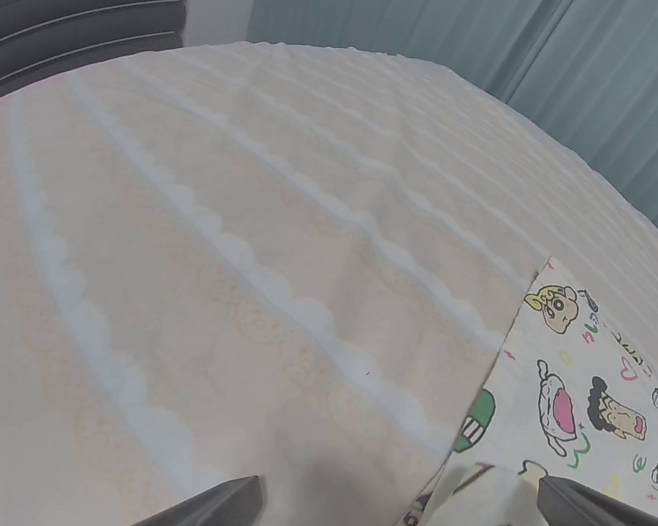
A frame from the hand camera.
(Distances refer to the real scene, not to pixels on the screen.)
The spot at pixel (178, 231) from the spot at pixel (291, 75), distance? 34.7 centimeters
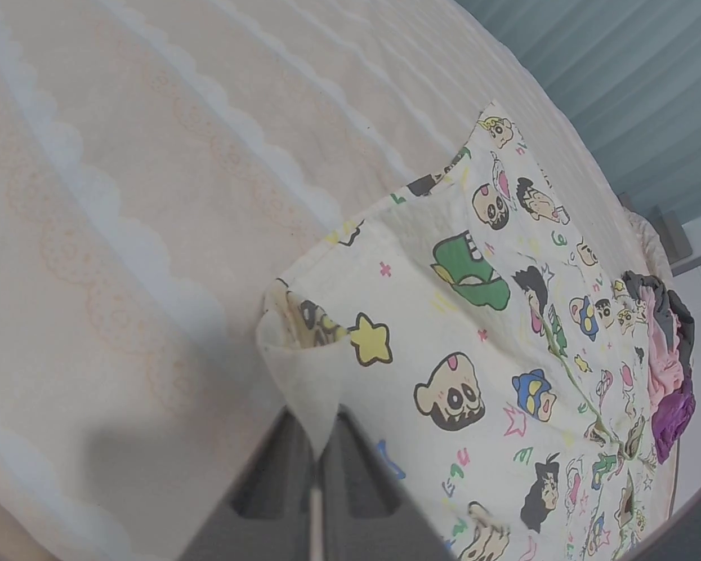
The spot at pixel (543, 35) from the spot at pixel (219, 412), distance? 160.2 centimeters
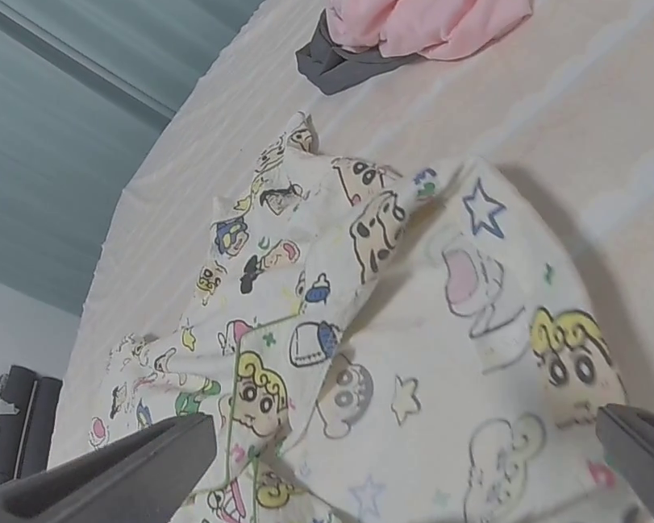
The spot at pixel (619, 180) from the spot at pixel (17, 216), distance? 228.6 centimeters
